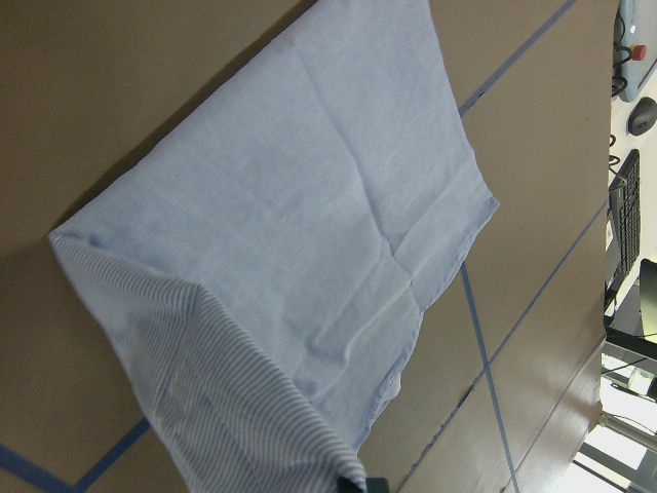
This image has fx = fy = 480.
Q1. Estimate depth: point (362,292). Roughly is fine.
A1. Its depth is about 44 centimetres.

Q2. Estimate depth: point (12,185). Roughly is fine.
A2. Its depth is about 23 centimetres.

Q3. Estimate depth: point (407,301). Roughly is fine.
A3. Its depth is about 49 centimetres.

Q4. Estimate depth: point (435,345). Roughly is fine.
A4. Its depth is about 58 centimetres.

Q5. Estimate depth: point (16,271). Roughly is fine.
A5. Its depth is about 25 centimetres.

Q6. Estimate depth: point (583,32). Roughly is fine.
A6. Its depth is about 60 centimetres.

